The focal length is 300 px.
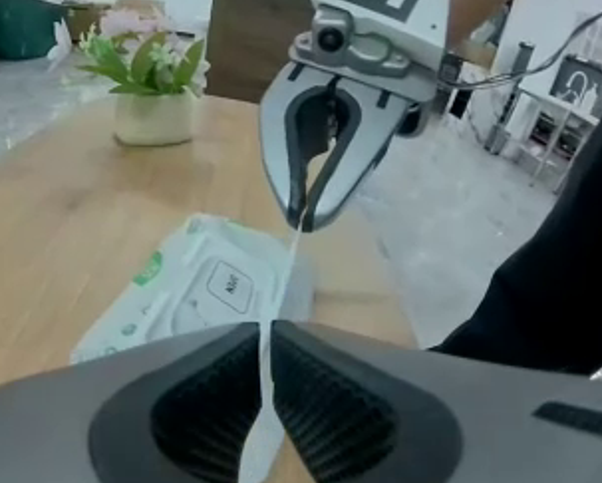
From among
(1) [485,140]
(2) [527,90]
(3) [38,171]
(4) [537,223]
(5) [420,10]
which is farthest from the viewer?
(1) [485,140]

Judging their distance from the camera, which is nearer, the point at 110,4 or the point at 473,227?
the point at 473,227

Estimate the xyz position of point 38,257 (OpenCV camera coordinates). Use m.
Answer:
(-0.221, 0.024, 0.203)

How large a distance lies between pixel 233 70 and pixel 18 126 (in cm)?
123.7

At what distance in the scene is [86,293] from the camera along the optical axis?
0.201 metres

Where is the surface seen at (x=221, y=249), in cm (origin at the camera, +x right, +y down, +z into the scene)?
(-5.4, 0.6, 20.0)

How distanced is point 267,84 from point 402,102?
2.537 feet

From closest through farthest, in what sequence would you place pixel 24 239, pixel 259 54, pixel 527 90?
pixel 24 239 → pixel 259 54 → pixel 527 90

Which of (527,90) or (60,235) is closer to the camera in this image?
(60,235)

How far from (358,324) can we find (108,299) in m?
0.201

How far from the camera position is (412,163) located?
196.6cm

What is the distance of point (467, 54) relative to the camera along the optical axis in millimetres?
3517

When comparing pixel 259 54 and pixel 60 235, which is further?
pixel 259 54

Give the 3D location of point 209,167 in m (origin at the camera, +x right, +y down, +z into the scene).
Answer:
(-0.125, -0.099, 0.388)

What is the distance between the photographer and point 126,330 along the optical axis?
146 millimetres

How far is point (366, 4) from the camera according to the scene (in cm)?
15.6

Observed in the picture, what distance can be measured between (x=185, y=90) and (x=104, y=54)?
12.7 cm

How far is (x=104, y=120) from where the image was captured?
16.06 inches

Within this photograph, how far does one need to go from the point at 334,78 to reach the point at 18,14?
319.9cm

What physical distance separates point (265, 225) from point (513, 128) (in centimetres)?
362.0

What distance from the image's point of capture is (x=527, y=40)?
9.050 feet

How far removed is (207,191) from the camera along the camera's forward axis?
1.137ft

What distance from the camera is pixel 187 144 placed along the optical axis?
1.386 feet
